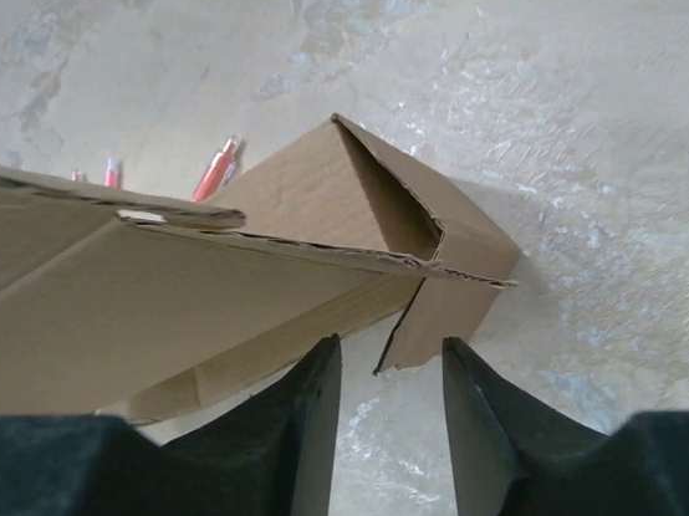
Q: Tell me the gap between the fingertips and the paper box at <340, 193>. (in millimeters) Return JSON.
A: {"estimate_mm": 48}
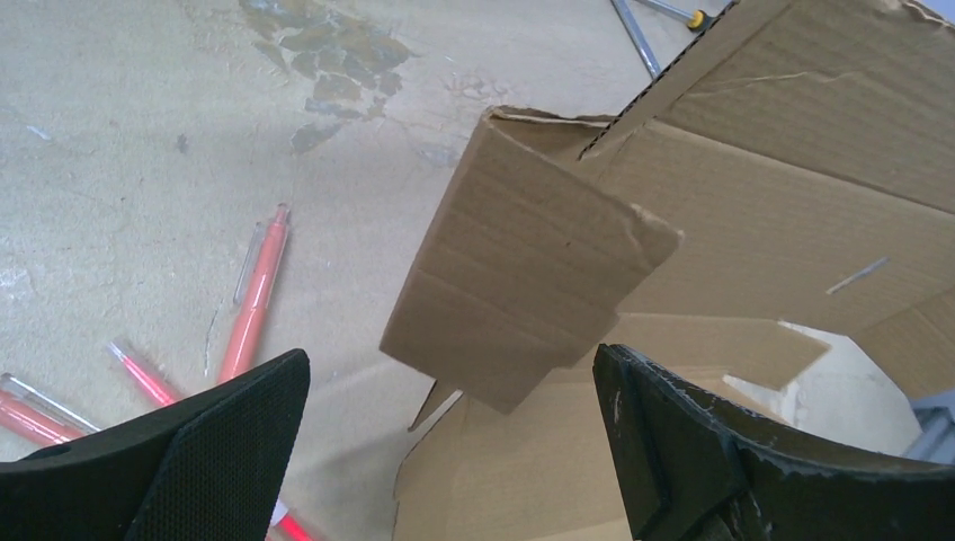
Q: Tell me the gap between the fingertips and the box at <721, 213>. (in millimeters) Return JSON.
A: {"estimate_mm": 100}
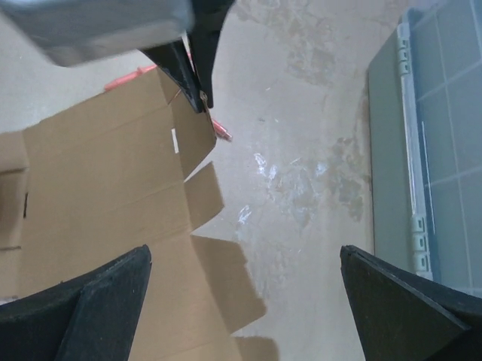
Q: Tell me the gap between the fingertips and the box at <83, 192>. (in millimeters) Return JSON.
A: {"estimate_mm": 253}
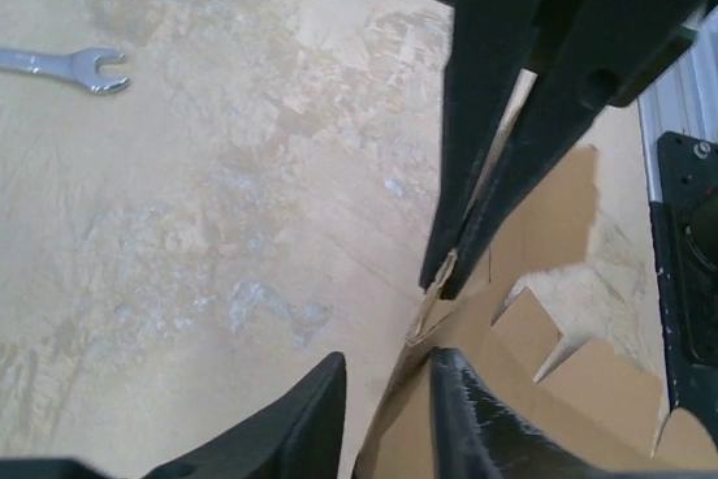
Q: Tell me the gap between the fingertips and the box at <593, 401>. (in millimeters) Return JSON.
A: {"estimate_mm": 246}
